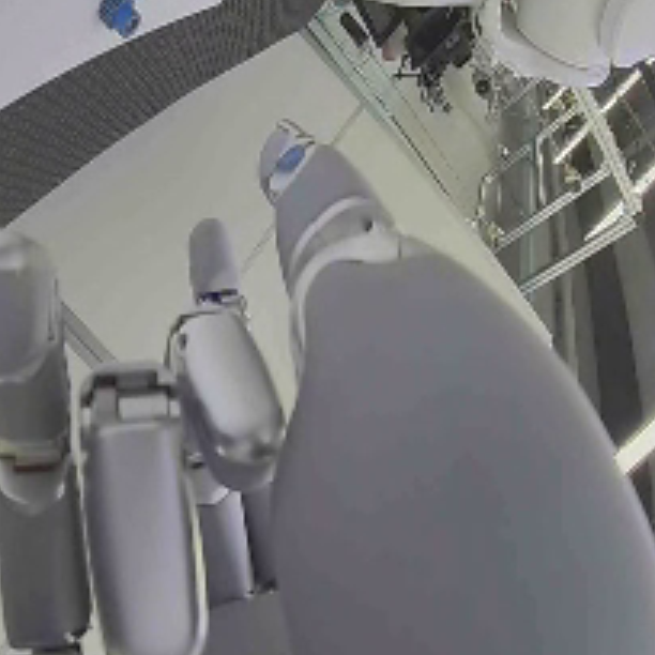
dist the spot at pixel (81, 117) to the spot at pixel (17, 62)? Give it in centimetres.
14.0 cm.
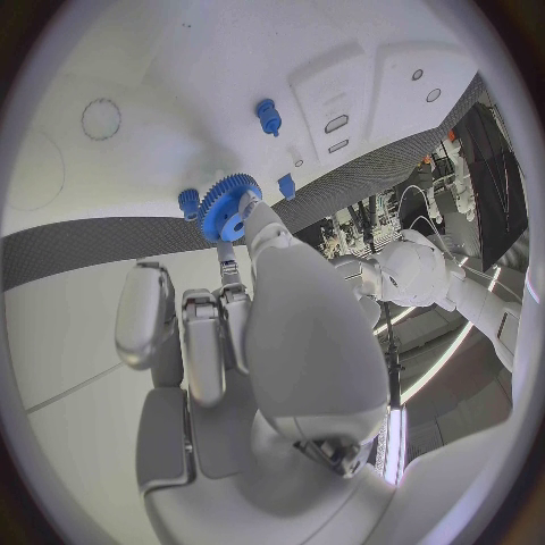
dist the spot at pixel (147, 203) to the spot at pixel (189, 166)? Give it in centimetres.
5.9 cm.
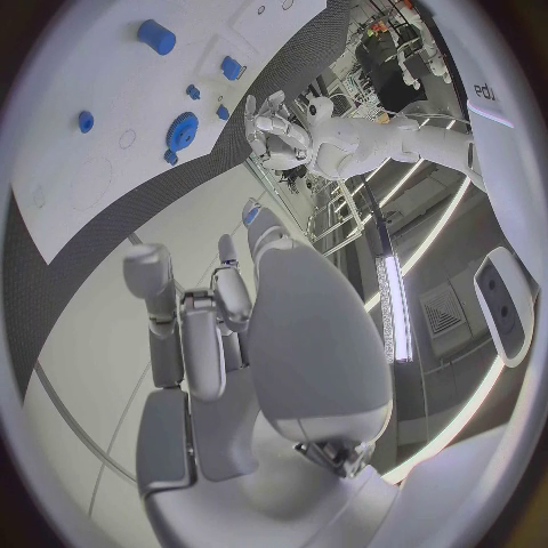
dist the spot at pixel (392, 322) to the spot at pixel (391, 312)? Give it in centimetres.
3.5 cm.
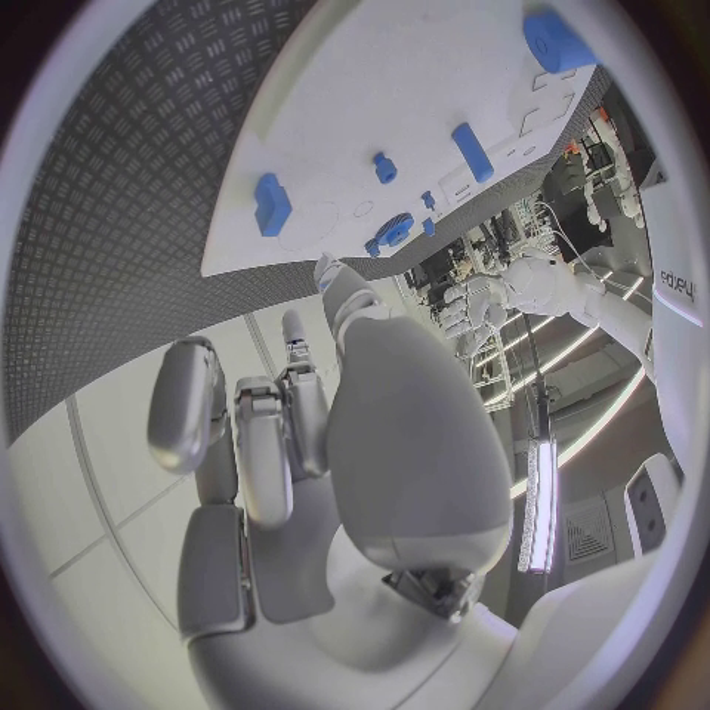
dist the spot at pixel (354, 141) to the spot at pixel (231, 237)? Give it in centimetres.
10.4 cm.
